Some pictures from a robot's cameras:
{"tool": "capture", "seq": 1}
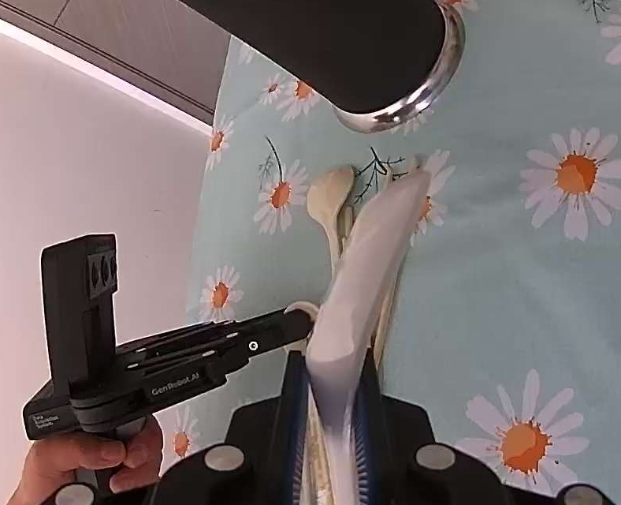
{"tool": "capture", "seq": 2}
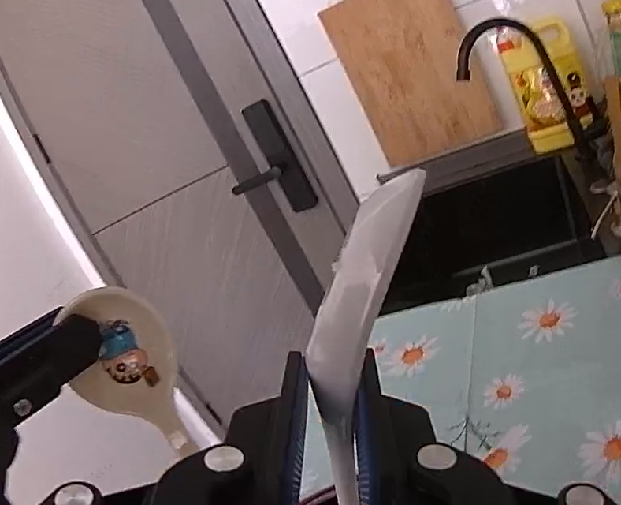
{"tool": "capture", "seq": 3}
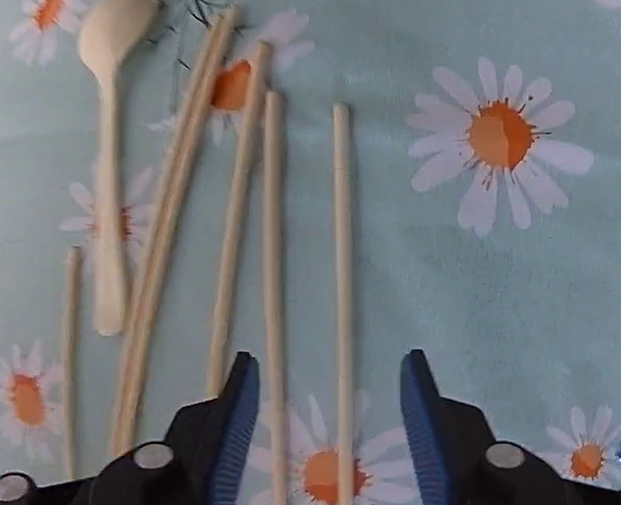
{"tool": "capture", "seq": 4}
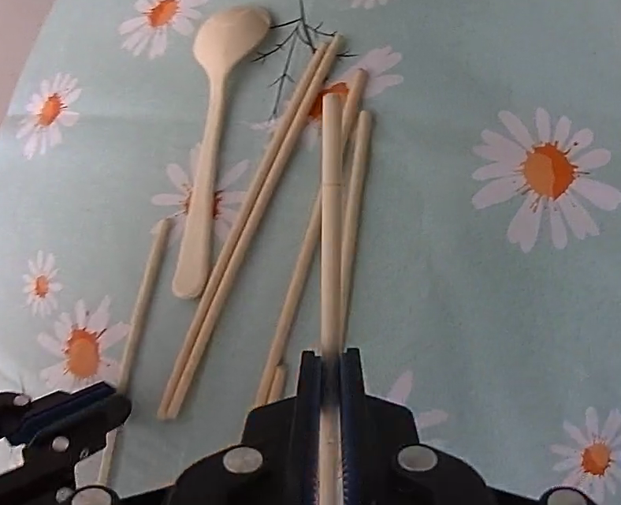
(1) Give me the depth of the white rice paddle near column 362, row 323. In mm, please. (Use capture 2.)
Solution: 113 mm
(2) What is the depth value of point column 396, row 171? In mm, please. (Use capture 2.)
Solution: 1003 mm
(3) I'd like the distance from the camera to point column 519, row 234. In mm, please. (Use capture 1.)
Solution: 226 mm
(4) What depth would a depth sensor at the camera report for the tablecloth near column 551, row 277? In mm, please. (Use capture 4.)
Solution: 169 mm
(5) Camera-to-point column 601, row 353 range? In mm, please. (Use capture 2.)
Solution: 371 mm
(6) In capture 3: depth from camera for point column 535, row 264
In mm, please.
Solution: 145 mm
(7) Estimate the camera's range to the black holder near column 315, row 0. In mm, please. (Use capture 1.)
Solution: 237 mm
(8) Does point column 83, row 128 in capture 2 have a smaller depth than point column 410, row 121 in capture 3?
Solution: No
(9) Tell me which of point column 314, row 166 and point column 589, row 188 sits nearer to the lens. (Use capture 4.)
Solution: Point column 589, row 188
